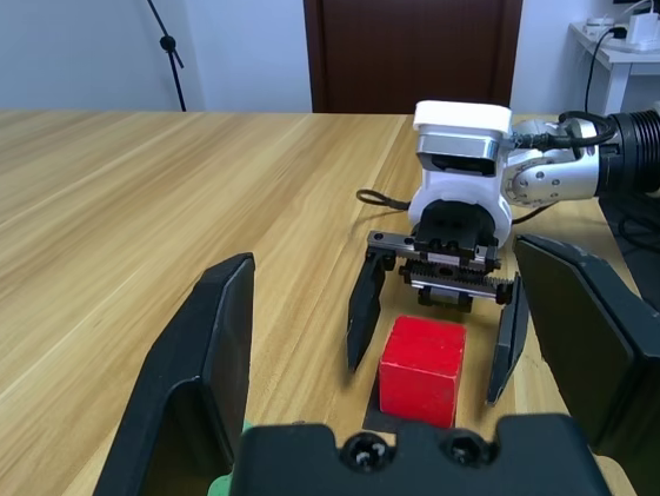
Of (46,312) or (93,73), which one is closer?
(46,312)

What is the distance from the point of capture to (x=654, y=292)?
1.383 m

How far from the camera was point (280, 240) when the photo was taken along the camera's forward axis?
0.425 m

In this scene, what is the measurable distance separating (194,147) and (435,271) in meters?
0.456

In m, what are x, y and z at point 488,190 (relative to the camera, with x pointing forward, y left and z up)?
(0.279, -0.096, 0.035)

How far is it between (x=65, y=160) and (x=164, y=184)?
0.188 meters

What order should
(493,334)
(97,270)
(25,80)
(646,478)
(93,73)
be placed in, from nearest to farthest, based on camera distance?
(646,478), (493,334), (97,270), (25,80), (93,73)

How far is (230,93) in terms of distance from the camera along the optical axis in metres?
2.222

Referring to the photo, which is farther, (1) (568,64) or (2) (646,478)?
(1) (568,64)

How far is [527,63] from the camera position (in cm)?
185.1

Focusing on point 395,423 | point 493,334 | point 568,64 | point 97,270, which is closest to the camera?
point 395,423

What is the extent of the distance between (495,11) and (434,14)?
0.770ft

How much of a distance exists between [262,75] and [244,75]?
93 millimetres

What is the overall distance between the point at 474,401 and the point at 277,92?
6.862 feet

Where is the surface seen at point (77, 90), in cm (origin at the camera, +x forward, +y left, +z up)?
(144.3, 78.9, 49.3)

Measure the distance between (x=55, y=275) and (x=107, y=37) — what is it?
1471mm

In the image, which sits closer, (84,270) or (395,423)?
(395,423)

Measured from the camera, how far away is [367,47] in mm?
1996

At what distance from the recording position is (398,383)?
24.7 centimetres

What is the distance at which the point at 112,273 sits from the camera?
0.390m

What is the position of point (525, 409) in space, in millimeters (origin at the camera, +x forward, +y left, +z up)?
(262, -110, -90)

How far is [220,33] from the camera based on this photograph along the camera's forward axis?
2.083m

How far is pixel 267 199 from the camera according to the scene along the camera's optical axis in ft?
1.627
